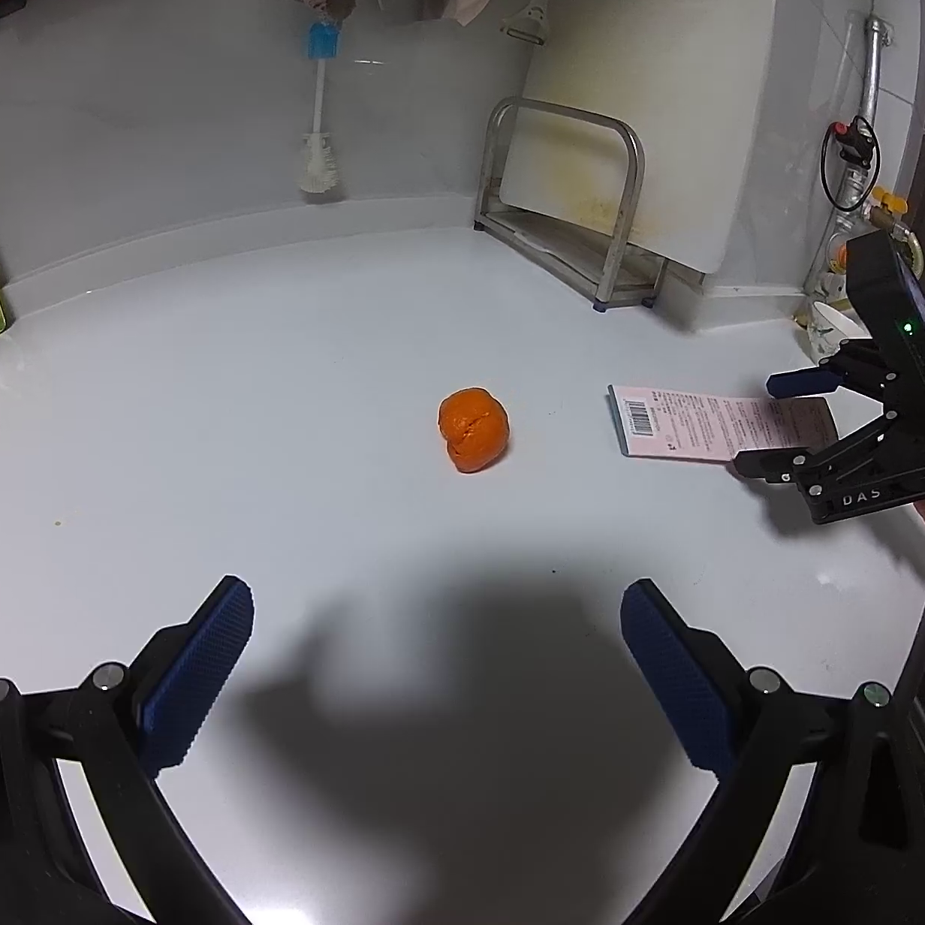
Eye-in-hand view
The width of the orange peel at (472, 429) is 3.3 cm.
Along the camera's viewing axis, the orange peel at (472, 429) is 20.6 cm out.
